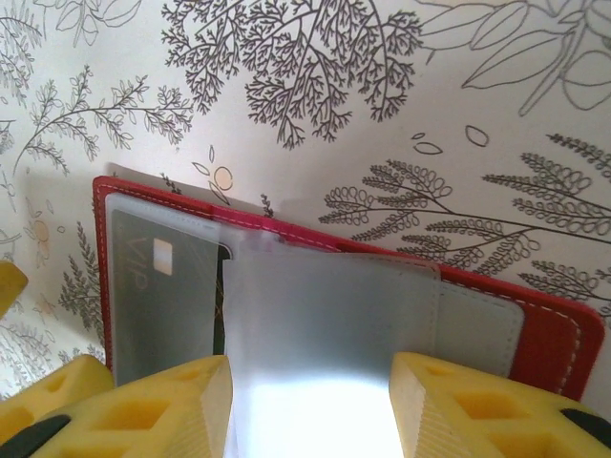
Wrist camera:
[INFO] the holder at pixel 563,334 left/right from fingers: 51 mm right
